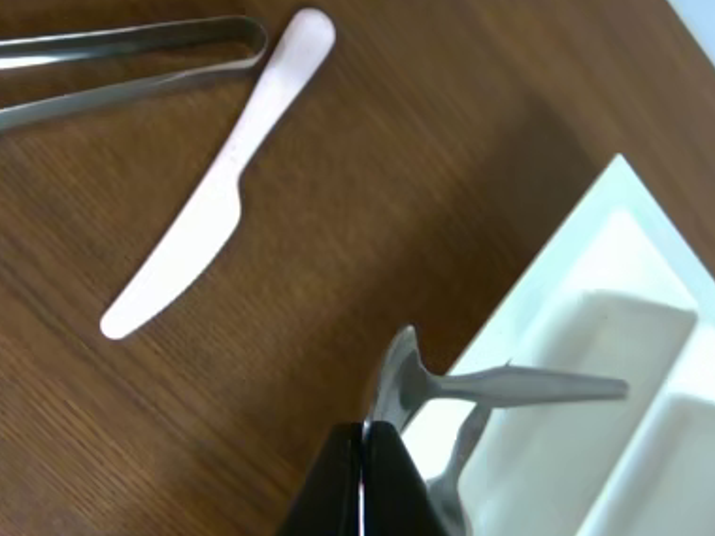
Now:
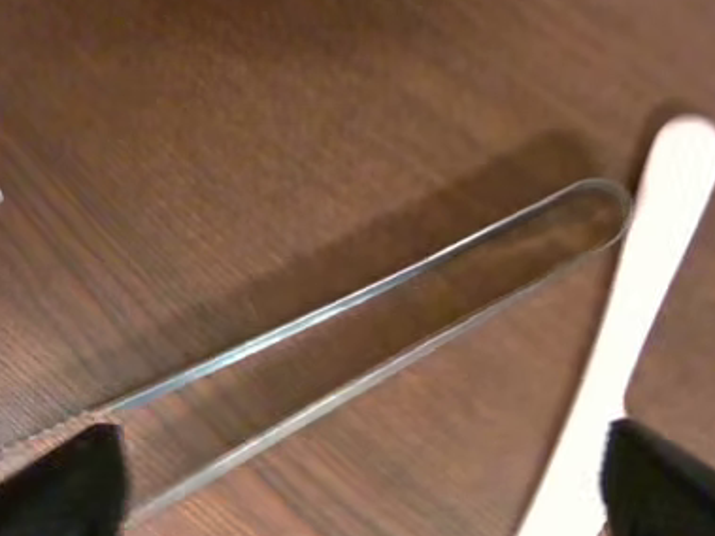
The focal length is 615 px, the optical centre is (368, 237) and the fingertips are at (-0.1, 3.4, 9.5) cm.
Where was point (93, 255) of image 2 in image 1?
out of view
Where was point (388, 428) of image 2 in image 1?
[48, 167]
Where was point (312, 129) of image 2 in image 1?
out of view
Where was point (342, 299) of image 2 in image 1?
[32, 39]
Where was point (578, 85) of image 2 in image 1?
out of view
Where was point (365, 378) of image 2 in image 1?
[43, 101]
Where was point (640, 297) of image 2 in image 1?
[266, 112]
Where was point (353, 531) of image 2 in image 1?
out of view
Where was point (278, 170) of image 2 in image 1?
out of view
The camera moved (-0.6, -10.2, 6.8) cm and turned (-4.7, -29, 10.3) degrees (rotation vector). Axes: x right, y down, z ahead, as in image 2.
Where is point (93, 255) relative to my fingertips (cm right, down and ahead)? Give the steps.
Match in image 1: out of view, so can't triangulate
Estimated depth ≈ 22.0 cm
Right of the camera = (x − centre x) × depth ÷ focal length = (93 − 368) × 22.0 ÷ 615 = -9.8 cm
Down from the camera = (y − centre y) × depth ÷ focal length = (255 − 237) × 22.0 ÷ 615 = 0.6 cm
Offset = (right, down, depth) − fingertips = (-9.8, 0.6, 22.0) − (-0.1, 3.4, 9.5) = (-9.7, -2.8, 12.5) cm
Between the fingers? no
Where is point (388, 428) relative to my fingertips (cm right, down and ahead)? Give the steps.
Match in image 1: (48, 167)
Lens distortion: small
Without the rotation = (48, 167) rotated by (4.7, 29, -10.3) degrees = (371, 152)
Disparity in y = 152 − 428 = -276 px
Pixels from centre = 152 − 237 = -85 px
Depth = (focal length × move down − pixels from centre × move ahead) ÷ disparity = (615 × (-10.2) − (-85) × 6.8) ÷ (-276) = (-6273 − (-578)) ÷ (-276) = -5695 ÷ (-276) = 20.6 cm
Right of the camera = (x − centre x) × depth ÷ focal length = (388 − 368) × 20.6 ÷ 615 = 0.7 cm
Down from the camera = (y − centre y) × depth ÷ focal length = (428 − 237) × 20.6 ÷ 615 = 6.4 cm
Offset = (right, down, depth) − fingertips = (0.7, 6.4, 20.6) − (-0.1, 3.4, 9.5) = (0.8, 3.0, 11.1) cm
Between the fingers? no
